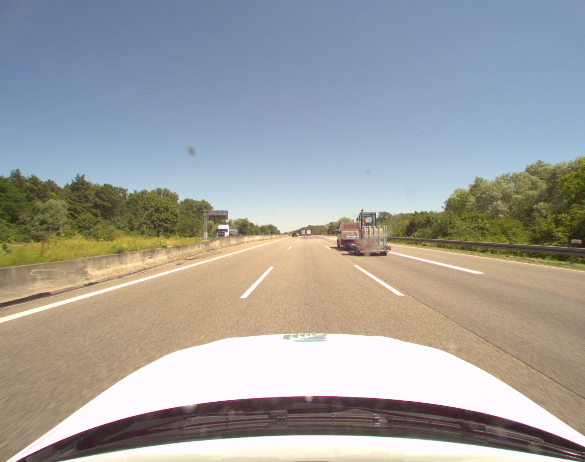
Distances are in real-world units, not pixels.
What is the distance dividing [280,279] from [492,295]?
18.6ft

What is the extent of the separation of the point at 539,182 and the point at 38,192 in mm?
90867

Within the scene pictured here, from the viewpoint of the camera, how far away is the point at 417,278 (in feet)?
28.3

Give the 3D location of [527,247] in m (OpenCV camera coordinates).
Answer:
(11.45, 0.77, 12.88)

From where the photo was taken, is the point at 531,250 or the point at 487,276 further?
the point at 531,250

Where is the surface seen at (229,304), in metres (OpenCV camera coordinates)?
(-1.31, 1.53, 5.82)

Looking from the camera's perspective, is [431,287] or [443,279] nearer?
[431,287]

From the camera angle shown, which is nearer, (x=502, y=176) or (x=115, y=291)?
(x=115, y=291)

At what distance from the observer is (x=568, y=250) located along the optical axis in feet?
35.5

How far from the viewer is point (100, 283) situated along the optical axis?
349 inches

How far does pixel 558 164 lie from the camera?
36637 mm

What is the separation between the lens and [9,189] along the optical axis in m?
38.2

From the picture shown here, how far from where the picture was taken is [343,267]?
11.4m

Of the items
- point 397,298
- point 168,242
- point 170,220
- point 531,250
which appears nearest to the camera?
point 397,298

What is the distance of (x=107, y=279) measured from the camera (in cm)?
956

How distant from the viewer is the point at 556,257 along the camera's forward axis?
42.6 ft

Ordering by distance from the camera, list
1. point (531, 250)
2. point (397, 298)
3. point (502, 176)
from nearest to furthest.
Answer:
1. point (397, 298)
2. point (531, 250)
3. point (502, 176)

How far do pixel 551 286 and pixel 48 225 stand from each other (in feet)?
162

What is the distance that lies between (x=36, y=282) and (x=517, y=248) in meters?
19.0

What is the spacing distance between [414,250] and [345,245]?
5.75 meters

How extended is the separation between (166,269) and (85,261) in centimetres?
332

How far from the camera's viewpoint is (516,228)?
950 inches

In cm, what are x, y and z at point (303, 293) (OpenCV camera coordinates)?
(28, 151, 665)
